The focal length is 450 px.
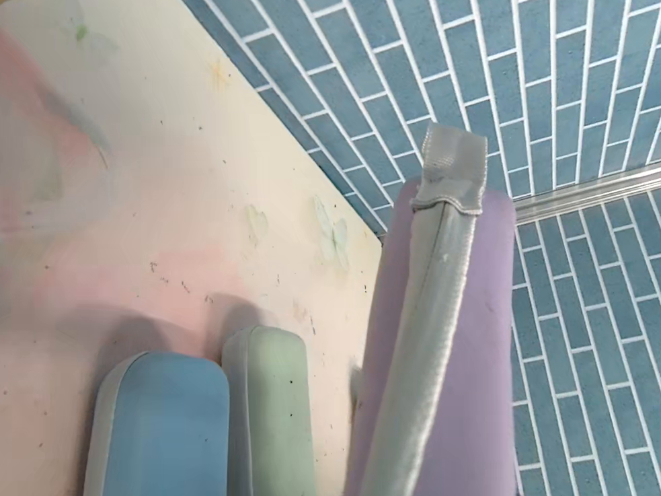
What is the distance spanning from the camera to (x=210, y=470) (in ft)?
0.92

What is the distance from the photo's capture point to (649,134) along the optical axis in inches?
25.21

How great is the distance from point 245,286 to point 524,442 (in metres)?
0.52

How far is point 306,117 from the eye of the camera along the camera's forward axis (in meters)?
0.60

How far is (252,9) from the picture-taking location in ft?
1.55

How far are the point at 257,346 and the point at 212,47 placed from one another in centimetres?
27.5

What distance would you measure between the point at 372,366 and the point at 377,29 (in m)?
0.47

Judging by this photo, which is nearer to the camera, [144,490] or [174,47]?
[144,490]

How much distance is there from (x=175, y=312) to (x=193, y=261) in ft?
0.14

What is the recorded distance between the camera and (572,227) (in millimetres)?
743

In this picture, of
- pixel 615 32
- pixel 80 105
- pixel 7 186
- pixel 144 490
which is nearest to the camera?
pixel 144 490

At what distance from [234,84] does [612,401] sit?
669 mm

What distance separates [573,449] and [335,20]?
0.65 m

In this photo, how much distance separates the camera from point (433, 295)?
84mm

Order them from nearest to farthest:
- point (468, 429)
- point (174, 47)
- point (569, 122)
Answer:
point (468, 429) < point (174, 47) < point (569, 122)

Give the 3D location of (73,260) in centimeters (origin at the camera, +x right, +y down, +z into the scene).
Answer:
(-13.7, 0.6, 29.0)

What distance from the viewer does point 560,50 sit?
500 millimetres

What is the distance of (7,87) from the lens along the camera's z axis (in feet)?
0.91

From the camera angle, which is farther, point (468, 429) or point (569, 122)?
point (569, 122)

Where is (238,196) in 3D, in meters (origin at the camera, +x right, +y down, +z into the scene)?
(-0.080, -0.044, 0.448)

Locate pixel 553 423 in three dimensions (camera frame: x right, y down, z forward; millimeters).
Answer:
(354, 264, 663)

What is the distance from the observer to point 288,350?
383 millimetres
